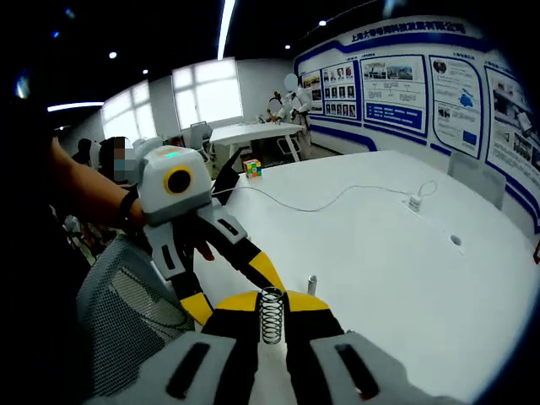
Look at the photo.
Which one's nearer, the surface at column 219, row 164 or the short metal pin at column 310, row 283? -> short metal pin at column 310, row 283
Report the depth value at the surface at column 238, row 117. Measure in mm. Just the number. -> 4024
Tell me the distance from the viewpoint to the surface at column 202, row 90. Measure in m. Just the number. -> 3.378
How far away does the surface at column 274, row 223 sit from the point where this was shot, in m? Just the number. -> 0.428
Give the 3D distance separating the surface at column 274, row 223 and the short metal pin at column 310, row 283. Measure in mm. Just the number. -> 226
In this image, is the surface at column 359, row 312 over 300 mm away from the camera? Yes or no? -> No
